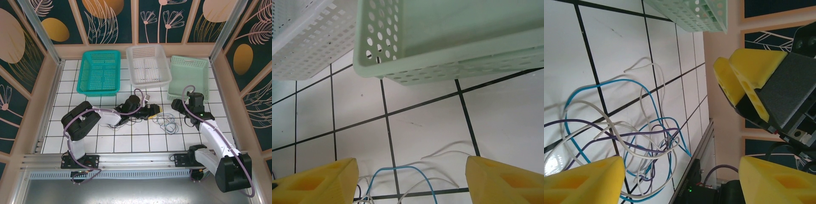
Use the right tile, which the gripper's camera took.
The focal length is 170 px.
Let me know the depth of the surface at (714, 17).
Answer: From the viewpoint of this photo, the surface at (714, 17) is 246 millimetres away.
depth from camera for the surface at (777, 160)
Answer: In this image, the depth of the surface at (777, 160) is roughly 581 millimetres.
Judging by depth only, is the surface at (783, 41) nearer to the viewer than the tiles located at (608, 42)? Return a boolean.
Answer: False
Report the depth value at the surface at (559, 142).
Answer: The surface at (559, 142) has a depth from the camera of 124 millimetres.
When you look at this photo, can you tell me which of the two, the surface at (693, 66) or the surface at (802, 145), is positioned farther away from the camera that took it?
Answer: Between the surface at (693, 66) and the surface at (802, 145), the greater distance from the camera belongs to the surface at (693, 66).
